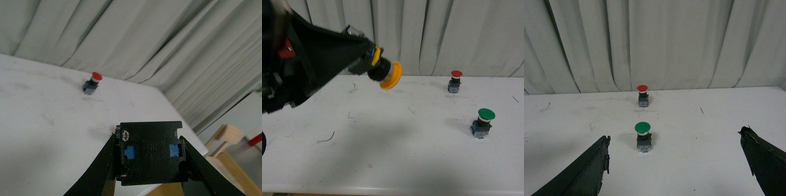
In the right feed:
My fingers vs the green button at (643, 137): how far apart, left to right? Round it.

left: 4 centimetres

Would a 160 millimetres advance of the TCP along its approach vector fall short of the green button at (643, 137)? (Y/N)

Y

